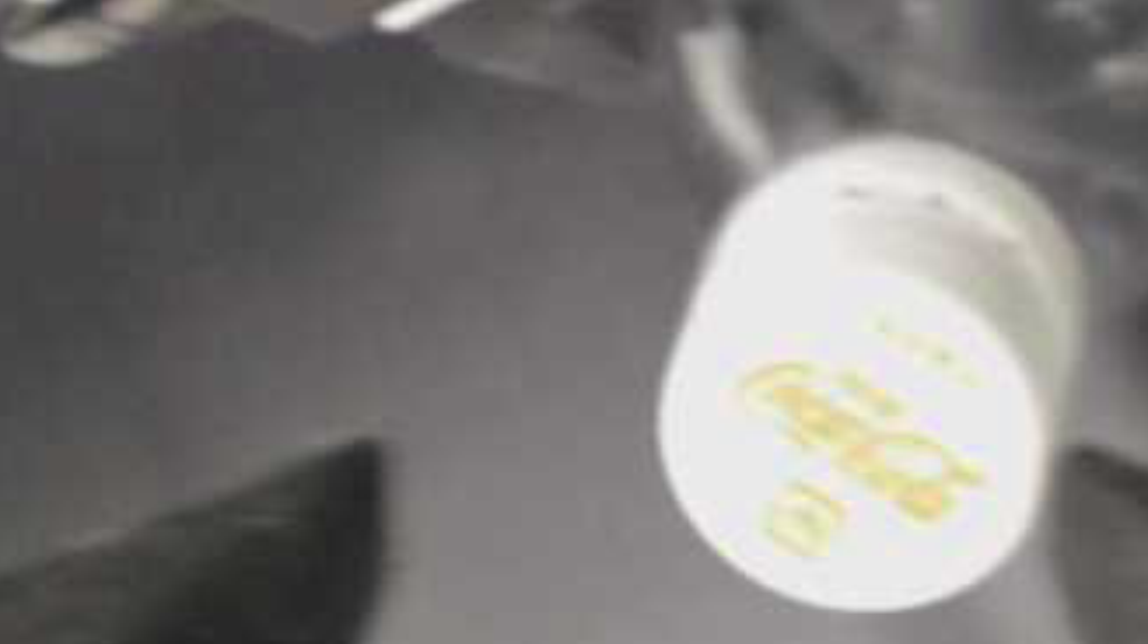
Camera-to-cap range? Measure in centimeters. Approx. 16.9 centimetres.
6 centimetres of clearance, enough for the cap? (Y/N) Y.
